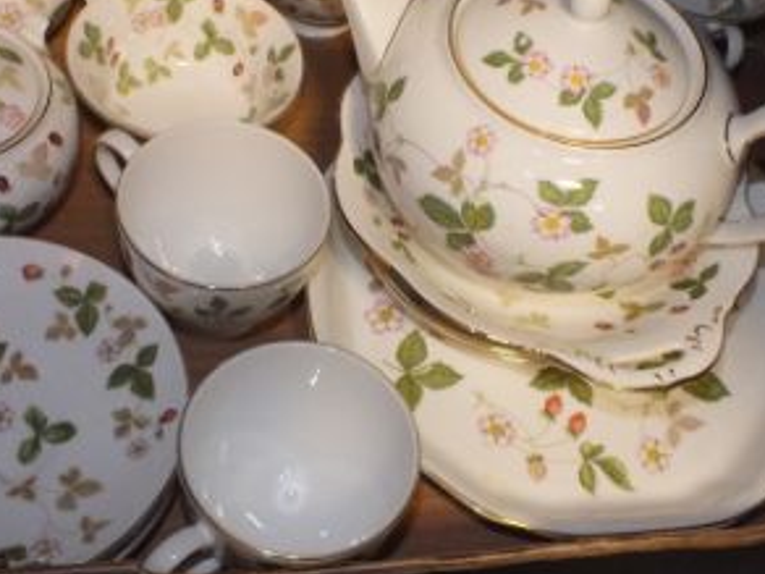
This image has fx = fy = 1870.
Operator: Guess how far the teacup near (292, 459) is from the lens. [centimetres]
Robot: 70.2 cm
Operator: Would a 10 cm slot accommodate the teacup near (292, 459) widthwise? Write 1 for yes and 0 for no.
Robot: 1
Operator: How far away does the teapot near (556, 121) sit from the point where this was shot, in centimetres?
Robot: 63.6 cm
